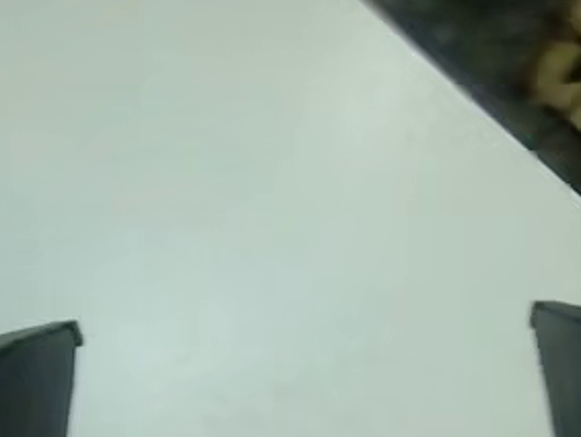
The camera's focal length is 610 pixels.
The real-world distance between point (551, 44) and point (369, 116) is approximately 245.6 centimetres.
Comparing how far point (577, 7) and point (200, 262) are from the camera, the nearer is point (200, 262).
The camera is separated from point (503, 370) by 37.0 centimetres.
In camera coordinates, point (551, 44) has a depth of 270.9 centimetres.
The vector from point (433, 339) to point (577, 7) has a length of 264.4 centimetres.
